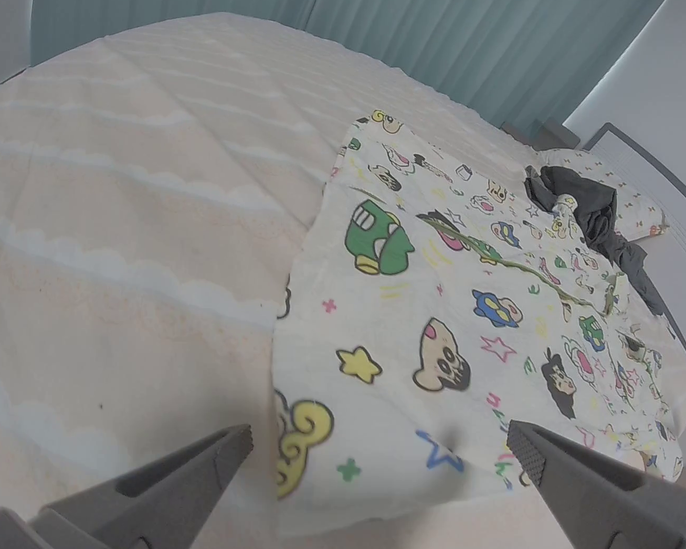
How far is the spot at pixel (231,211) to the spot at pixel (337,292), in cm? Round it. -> My estimate is 8 cm.
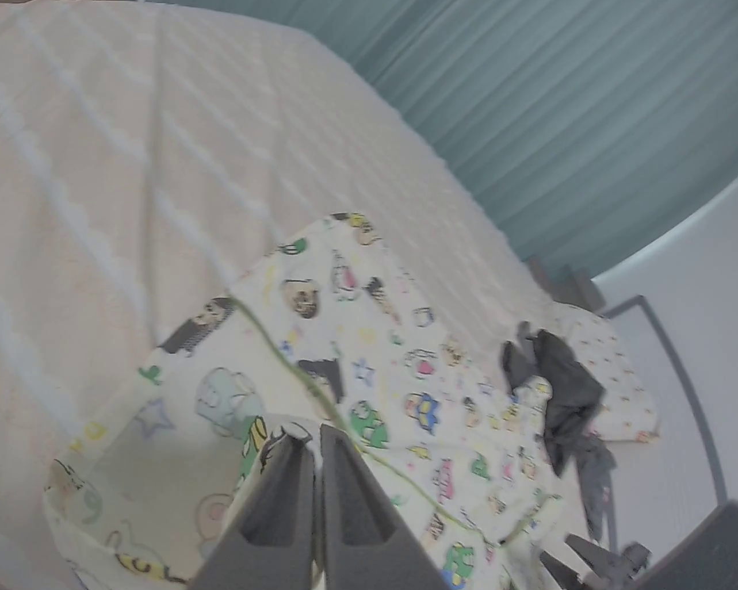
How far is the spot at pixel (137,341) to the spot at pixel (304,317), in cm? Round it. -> My estimate is 13 cm.
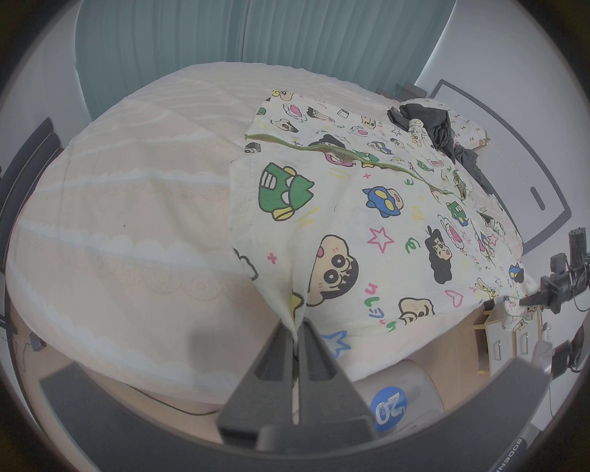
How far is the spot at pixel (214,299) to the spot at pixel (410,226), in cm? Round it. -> My estimate is 19 cm.
